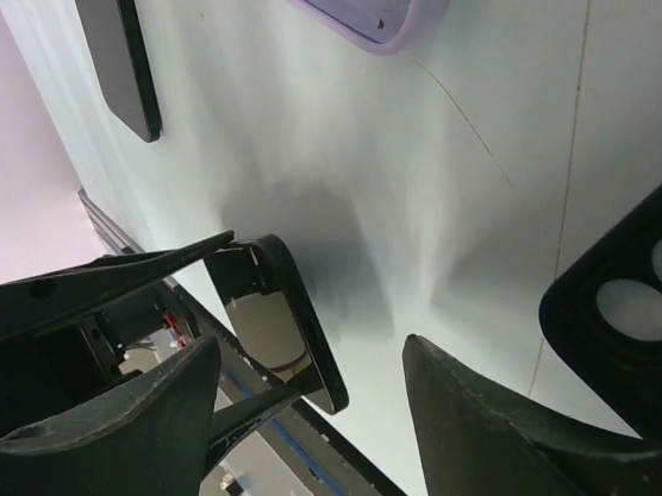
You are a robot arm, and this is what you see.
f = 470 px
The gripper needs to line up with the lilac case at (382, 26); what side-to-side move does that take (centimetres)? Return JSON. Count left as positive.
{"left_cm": -2.1}
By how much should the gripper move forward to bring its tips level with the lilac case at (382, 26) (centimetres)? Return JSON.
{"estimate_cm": 4.8}
